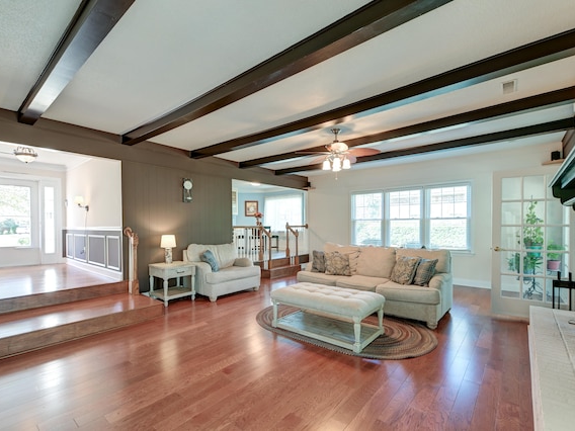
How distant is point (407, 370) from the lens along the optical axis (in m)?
2.64

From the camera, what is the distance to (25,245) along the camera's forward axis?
6973 mm

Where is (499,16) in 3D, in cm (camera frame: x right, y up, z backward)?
(139, 130, -185)

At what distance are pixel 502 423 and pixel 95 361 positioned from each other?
3.48 meters

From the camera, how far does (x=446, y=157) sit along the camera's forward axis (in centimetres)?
607

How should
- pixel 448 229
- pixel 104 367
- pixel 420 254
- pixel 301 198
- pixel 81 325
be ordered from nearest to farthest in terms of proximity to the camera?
pixel 104 367, pixel 81 325, pixel 420 254, pixel 448 229, pixel 301 198

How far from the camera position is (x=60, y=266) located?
692cm

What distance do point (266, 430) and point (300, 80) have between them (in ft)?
9.34

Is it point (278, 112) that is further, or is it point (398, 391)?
point (278, 112)

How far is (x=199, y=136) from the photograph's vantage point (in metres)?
4.77

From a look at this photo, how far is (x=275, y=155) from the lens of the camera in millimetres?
5970

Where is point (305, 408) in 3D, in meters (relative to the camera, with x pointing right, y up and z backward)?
(0.13, -1.42, -2.15)

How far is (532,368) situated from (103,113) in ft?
16.9

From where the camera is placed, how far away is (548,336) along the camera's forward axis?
243cm

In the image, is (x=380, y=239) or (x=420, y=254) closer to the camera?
(x=420, y=254)

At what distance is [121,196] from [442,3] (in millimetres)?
5006

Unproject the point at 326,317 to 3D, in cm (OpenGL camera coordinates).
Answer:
(53, -136, -390)

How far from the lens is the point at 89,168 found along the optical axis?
6.22m

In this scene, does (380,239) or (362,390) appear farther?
(380,239)

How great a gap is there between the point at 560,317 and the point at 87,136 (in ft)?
20.7

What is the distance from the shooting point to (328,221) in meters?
8.09

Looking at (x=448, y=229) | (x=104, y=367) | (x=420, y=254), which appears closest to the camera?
(x=104, y=367)

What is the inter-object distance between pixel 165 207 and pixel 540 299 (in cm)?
604
